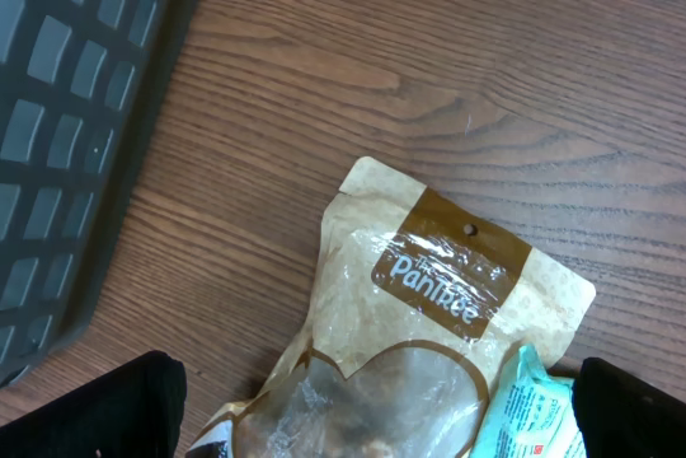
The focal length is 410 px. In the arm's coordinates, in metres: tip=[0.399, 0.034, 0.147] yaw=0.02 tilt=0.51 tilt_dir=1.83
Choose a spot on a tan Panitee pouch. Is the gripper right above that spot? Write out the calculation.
Tan Panitee pouch: pixel (440, 293)
Where the gripper would land: (404, 303)
Error right in the picture ≈ 0.019 m
Error up in the picture ≈ 0.006 m
Picture right, in the arm's axes = (cos(yaw), sin(yaw)) = (cos(0.02), sin(0.02)) = (1.000, 0.020)
Picture up, in the arm's axes = (-sin(yaw), cos(yaw)) = (-0.020, 1.000)
Move = error right × picture right + error up × picture up = 0.019 × (1.000, 0.020) + 0.006 × (-0.020, 1.000) = (0.019, 0.006) m
New position = tip + move = (0.399, 0.034) + (0.019, 0.006) = (0.418, 0.040) m
Length of the move = √(0.019² + 0.006²) = 0.01992 m
Lined up (within 0.02 m)? 0.01992 < 0.02, so yes
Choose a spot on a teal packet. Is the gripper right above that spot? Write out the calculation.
Teal packet: pixel (530, 428)
Where the gripper would land: (404, 303)
Error right in the picture ≈ 0.064 m
Error up in the picture ≈ -0.059 m
Picture right, in the arm's axes = (cos(yaw), sin(yaw)) = (cos(0.02), sin(0.02)) = (1.000, 0.020)
Picture up, in the arm's axes = (-sin(yaw), cos(yaw)) = (-0.020, 1.000)
Move = error right × picture right + error up × picture up = 0.064 × (1.000, 0.020) + (-0.059) × (-0.020, 1.000) = (0.065, -0.058) m
New position = tip + move = (0.399, 0.034) + (0.065, -0.058) = (0.464, -0.024) m
Length of the move = √(0.065² + (-0.058)²) = 0.087 m
Lined up (within 0.02 m)? 0.087 ≥ 0.02, so no
